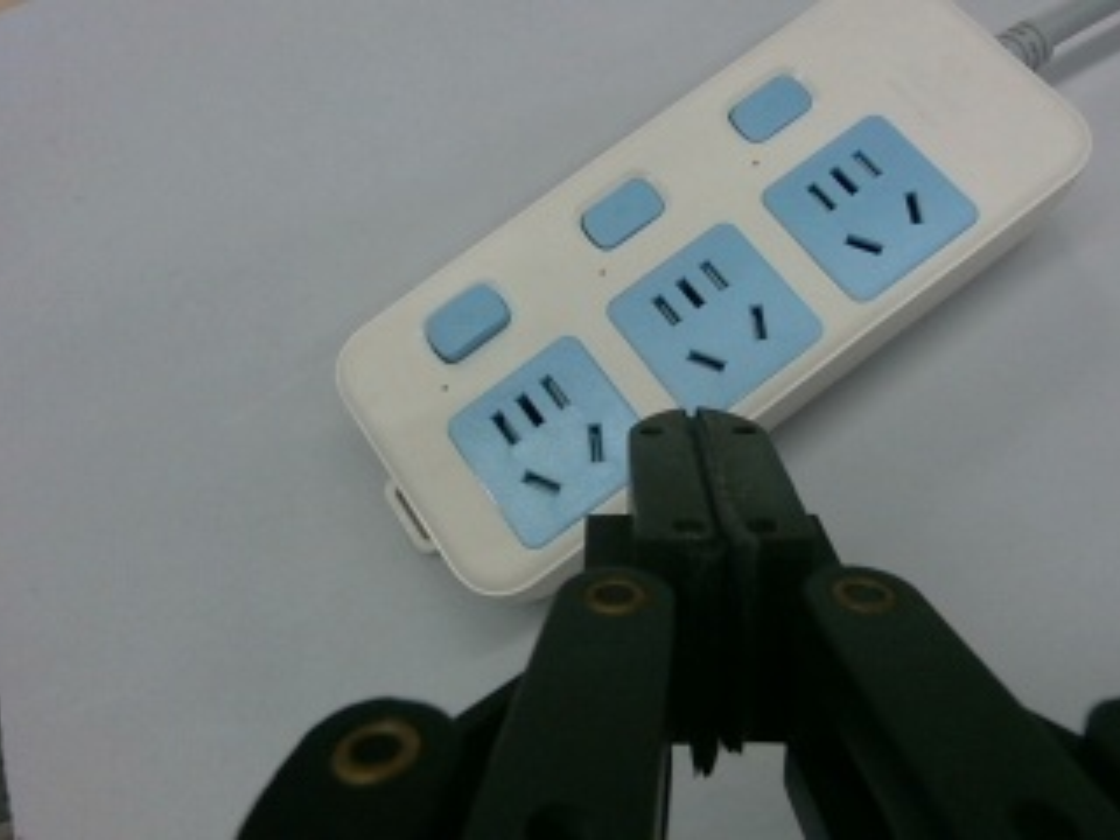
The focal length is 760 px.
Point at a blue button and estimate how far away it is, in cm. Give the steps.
Position in the image: (775, 103)
Opposite edges: (739, 132), (800, 86)
Apparent span = sqrt((800 - 739)**2 + (132 - 86)**2) = 76 px
Real span ~ 1.8 cm
Distance = focal length * real span / apparent span = 760 * 1.8 / 76 = 18.0 cm
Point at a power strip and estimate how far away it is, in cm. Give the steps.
Position in the image: (817, 194)
Opposite edges: (615, 149), (799, 400)
Apparent span = sqrt((799 - 615)**2 + (400 - 149)**2) = 311 px
Real span ~ 7.1 cm
Distance = focal length * real span / apparent span = 760 * 7.1 / 311 = 17.4 cm
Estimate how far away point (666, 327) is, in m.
0.161
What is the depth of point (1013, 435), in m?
0.176
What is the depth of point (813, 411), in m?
0.183
